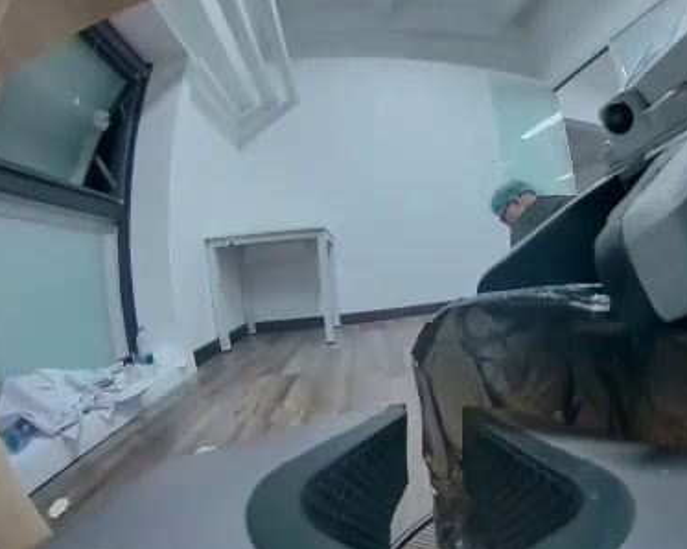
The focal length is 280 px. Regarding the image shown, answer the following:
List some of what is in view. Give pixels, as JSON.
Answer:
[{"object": "trash bag", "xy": [617, 362]}]

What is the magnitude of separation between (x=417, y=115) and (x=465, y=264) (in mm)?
1586

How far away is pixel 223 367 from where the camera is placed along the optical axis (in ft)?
5.291

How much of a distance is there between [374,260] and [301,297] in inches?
28.92

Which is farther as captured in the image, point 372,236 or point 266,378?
point 372,236

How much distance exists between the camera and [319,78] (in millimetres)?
2546

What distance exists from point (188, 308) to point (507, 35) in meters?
4.404

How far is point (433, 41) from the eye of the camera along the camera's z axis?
2.495 meters

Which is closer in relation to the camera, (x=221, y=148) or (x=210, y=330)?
(x=210, y=330)

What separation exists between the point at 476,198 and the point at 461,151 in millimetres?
501

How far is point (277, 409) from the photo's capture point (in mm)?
998

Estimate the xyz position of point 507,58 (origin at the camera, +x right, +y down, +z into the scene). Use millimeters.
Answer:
(1795, -2701, 2441)

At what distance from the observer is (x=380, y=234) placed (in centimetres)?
250.9

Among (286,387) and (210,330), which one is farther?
(210,330)

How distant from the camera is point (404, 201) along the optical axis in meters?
2.491

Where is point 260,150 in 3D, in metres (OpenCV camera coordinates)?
(-0.818, -1.147, 2.568)

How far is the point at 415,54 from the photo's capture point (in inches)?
98.50

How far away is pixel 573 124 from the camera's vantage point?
2361mm
